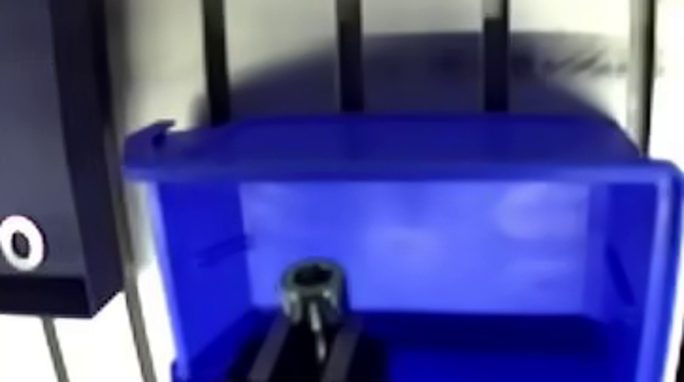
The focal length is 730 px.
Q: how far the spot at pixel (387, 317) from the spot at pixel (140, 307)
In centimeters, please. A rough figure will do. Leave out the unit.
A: 11
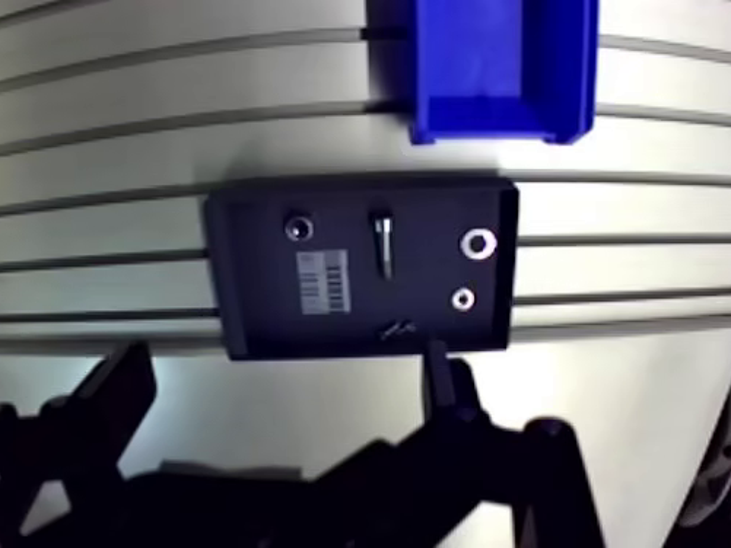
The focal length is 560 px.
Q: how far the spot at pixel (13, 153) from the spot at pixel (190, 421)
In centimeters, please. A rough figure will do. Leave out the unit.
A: 27
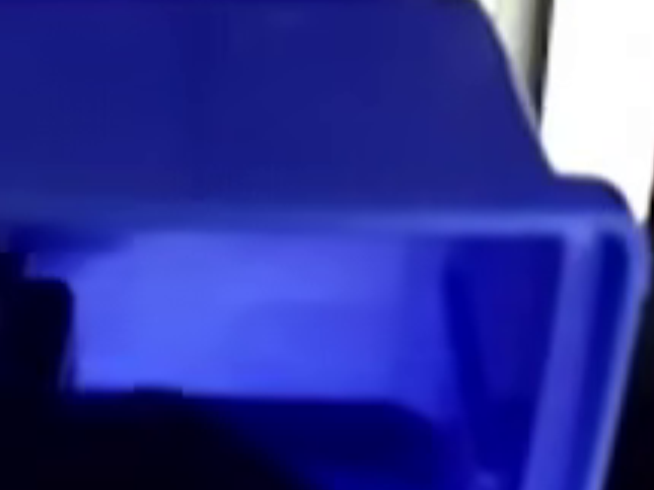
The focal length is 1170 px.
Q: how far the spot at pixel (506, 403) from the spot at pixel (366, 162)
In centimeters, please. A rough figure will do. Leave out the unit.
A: 4
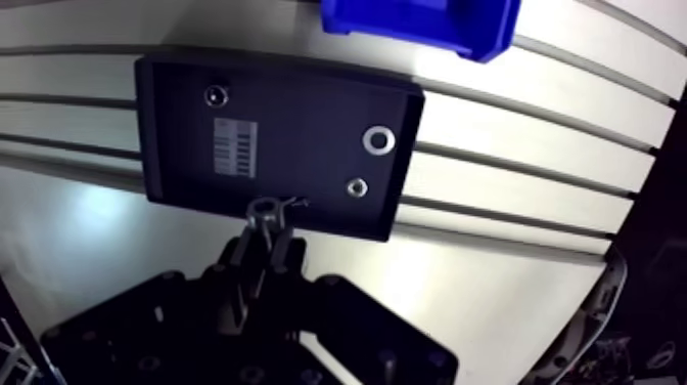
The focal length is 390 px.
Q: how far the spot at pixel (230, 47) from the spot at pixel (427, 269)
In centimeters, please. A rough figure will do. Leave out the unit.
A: 26
